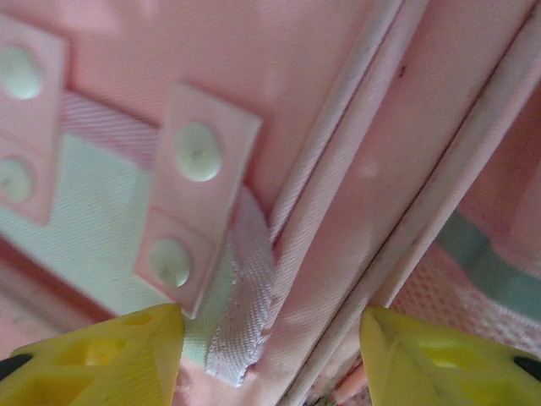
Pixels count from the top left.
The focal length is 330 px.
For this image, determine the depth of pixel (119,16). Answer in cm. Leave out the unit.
8.8
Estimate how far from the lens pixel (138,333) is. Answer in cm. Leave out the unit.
7.3
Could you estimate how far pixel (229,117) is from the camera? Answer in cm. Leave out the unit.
8.2
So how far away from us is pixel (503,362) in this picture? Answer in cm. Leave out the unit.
6.3
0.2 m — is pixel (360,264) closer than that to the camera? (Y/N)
Y.
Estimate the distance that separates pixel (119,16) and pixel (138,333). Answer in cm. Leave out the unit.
8.1
